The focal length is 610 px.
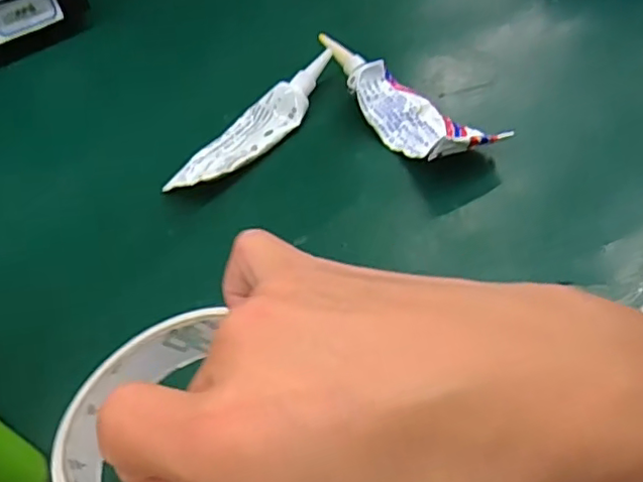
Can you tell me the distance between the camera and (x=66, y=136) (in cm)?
44.4

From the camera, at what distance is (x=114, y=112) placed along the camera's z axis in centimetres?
46.1

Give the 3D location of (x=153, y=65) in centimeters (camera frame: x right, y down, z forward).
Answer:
(-13.5, -14.2, 49.5)

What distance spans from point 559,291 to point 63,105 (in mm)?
409

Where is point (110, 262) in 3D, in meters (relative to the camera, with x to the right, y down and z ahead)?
(-0.122, 0.013, 0.355)

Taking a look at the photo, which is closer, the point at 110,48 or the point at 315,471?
the point at 315,471

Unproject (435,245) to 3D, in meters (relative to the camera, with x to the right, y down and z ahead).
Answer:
(0.066, 0.003, 0.355)

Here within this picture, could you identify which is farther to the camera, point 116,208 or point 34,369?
point 116,208

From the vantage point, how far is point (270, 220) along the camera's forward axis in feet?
1.196

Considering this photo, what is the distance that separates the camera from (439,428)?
136 millimetres

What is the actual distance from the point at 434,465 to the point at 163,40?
18.44 inches

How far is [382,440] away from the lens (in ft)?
0.441

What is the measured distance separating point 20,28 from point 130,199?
0.179 m

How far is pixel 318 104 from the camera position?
1.349 ft

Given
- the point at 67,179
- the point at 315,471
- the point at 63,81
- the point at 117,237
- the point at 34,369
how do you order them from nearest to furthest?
the point at 315,471
the point at 34,369
the point at 117,237
the point at 67,179
the point at 63,81

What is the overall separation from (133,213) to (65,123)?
11.9cm

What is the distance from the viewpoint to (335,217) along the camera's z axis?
0.364 m

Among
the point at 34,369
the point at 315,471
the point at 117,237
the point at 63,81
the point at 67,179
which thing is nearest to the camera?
the point at 315,471

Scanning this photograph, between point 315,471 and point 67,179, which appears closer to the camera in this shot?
point 315,471

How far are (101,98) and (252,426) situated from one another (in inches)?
15.71

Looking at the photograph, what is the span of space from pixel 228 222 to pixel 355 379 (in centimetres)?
24.2

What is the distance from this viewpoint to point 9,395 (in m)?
0.302

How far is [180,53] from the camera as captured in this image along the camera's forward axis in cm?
50.5
